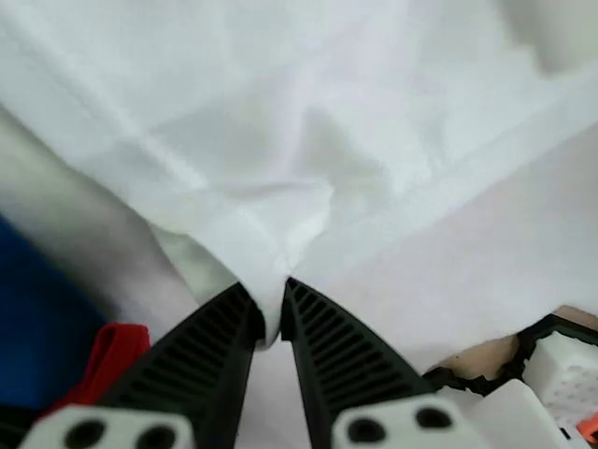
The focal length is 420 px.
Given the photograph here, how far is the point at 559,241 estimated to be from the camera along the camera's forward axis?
0.17 meters

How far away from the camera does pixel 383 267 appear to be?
164 mm

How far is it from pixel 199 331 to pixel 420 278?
3.46 inches

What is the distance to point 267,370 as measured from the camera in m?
0.17

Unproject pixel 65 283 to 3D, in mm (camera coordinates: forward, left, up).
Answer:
(125, 69, -18)

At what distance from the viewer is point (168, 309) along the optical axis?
0.15m

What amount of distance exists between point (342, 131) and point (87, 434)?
0.360 feet

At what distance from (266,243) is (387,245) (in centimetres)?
4.9

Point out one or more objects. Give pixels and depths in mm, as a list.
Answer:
- white shirt (281, 168): 147 mm

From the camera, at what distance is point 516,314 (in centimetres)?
18.4

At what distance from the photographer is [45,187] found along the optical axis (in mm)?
116

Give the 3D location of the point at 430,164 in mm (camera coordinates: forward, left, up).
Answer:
(157, -49, 22)

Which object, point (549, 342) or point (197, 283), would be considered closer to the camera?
point (197, 283)

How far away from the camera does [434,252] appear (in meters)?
0.16

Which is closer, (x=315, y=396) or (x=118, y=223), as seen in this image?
(x=315, y=396)

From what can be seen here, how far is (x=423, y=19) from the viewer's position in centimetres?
13.2

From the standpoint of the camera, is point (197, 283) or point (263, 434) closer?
point (197, 283)

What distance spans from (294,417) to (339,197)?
0.349ft
